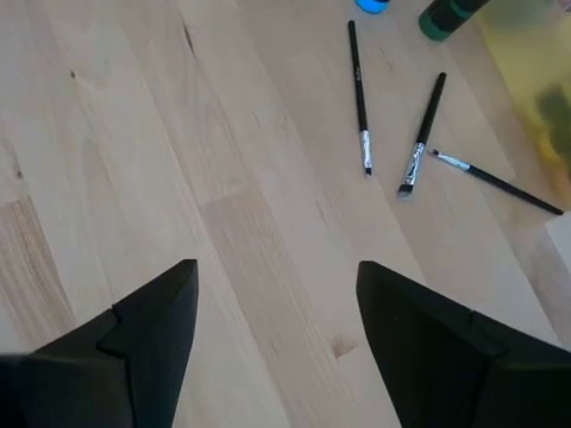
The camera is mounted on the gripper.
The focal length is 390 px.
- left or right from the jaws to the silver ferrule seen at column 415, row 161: right
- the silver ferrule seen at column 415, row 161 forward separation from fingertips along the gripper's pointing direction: 21.3 cm
